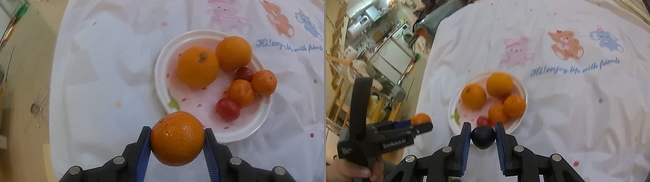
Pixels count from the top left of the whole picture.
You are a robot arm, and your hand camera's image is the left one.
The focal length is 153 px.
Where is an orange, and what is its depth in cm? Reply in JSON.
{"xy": [177, 138], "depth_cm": 9.7}
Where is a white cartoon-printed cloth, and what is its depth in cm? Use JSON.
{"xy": [126, 38], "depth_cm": 25.1}
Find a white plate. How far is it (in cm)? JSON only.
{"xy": [235, 135], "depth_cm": 19.7}
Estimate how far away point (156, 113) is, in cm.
20.9
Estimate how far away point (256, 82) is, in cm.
21.5
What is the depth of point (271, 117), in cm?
22.9
